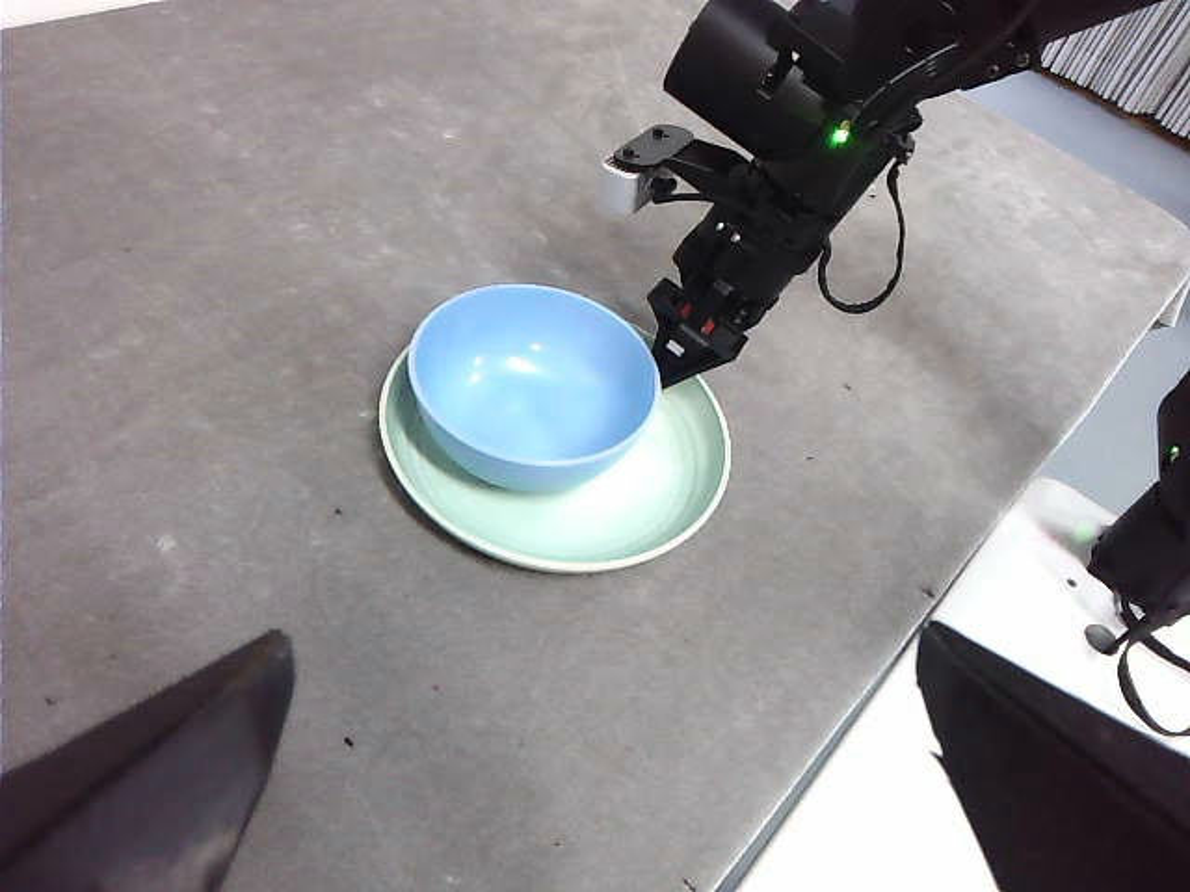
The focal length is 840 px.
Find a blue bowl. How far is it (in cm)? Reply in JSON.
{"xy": [534, 381], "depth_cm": 51.2}
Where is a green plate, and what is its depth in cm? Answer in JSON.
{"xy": [659, 493], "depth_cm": 48.7}
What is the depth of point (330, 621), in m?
0.398
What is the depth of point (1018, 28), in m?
0.335
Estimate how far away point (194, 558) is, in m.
0.406
